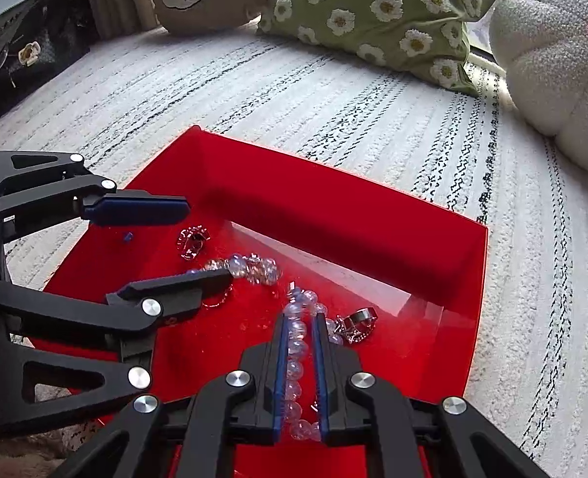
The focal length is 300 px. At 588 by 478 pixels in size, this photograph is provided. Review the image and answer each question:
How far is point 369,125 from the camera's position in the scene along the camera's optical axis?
11.50 inches

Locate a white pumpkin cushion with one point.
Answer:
(579, 65)

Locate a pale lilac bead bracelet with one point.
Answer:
[295,358]

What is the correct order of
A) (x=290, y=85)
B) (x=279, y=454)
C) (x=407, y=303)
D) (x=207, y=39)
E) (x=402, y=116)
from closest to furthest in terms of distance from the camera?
(x=279, y=454)
(x=407, y=303)
(x=402, y=116)
(x=290, y=85)
(x=207, y=39)

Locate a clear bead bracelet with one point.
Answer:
(251,268)

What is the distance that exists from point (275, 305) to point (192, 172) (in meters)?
0.113

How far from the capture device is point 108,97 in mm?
373

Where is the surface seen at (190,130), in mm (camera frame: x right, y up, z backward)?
(-71, 75, -190)

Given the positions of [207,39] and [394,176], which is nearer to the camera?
[394,176]

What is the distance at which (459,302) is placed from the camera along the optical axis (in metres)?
0.152

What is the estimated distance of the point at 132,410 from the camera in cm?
6.0

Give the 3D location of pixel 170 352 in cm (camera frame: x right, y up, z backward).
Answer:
(-7.5, -6.9, -16.3)

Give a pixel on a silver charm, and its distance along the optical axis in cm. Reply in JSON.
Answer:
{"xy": [359, 324], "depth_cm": 15.9}

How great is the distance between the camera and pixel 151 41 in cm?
54.2

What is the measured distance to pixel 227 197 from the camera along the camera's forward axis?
0.229 metres

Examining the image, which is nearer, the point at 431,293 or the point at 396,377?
the point at 396,377

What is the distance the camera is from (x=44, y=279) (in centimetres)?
19.2

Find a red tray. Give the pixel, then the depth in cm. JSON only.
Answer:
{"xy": [349, 207], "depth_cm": 18.6}

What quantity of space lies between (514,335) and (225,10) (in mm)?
662

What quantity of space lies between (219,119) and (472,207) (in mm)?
267

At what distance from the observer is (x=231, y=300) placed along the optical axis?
182mm

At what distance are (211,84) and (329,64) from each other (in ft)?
0.562
